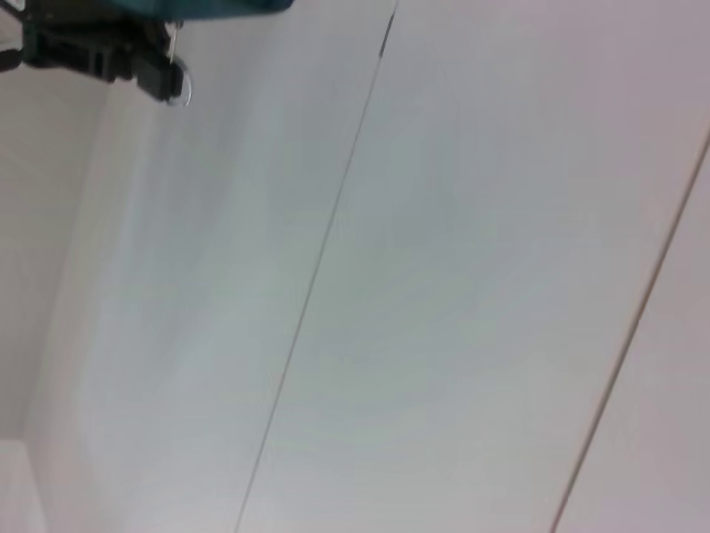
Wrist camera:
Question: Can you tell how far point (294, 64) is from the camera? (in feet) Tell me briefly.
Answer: Point (294, 64) sits 2.7 ft from the camera.

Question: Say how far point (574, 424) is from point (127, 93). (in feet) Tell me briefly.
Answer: In the real scene, point (574, 424) and point (127, 93) are separated by 3.7 ft, point to point.

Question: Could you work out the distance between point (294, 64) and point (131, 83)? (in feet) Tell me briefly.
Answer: A straight line from point (294, 64) to point (131, 83) would be 2.0 ft long.

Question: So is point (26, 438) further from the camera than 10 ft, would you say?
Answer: Nope.

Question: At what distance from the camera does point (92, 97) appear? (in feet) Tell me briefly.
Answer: The distance from the camera to point (92, 97) is 4.6 ft.

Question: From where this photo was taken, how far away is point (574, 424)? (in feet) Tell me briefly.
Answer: The range from the camera to point (574, 424) is 1.4 ft.

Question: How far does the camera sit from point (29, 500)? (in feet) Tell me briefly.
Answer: The distance between the lens and point (29, 500) is 4.9 ft.

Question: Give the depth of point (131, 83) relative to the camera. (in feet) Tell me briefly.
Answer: The estimated depth of point (131, 83) from the camera is 4.2 ft.

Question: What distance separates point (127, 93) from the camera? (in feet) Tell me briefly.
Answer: Measured from the camera, point (127, 93) is 4.3 ft away.

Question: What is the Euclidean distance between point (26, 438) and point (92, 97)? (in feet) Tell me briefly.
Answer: The Euclidean distance from point (26, 438) to point (92, 97) measures 2.7 ft.

